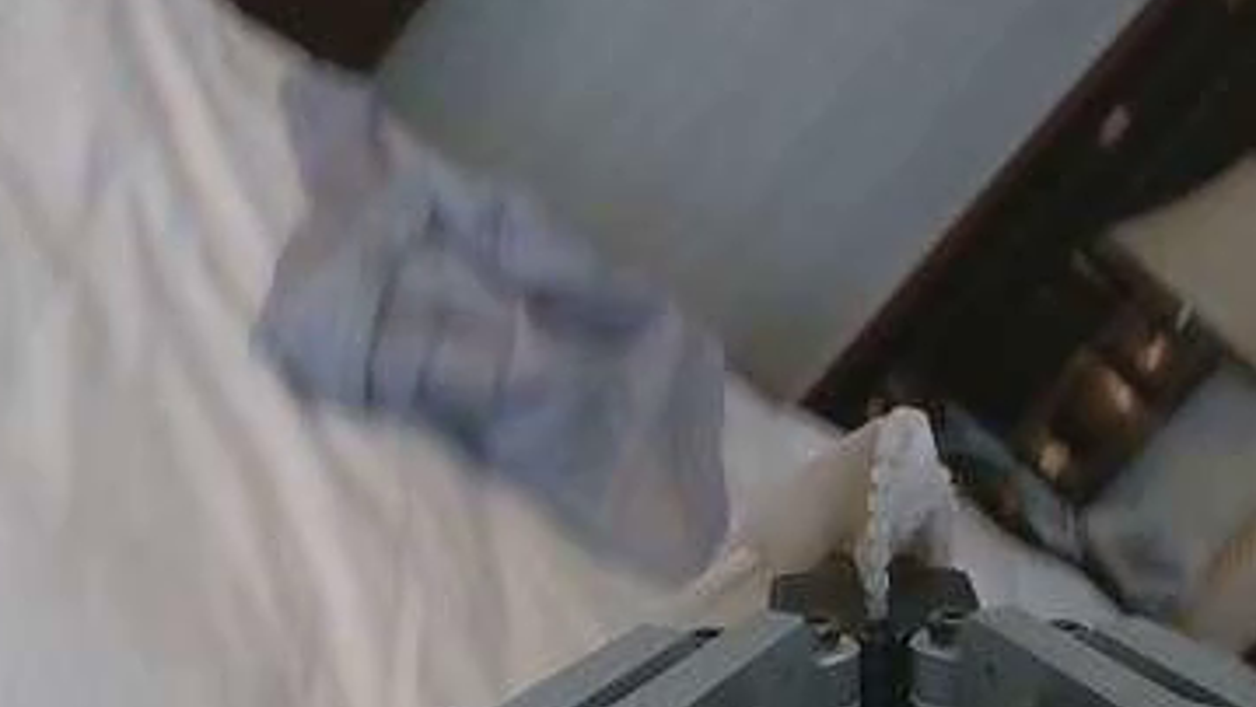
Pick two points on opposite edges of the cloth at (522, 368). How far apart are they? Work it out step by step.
True span ≈ 42.9 cm
Edges: (310, 221), (726, 511)
Apparent span = √((726 - 310)² + (511 - 221)²) = 507 px
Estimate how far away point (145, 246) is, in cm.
87.9
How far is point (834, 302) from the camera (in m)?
3.956
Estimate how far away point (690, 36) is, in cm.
354.1
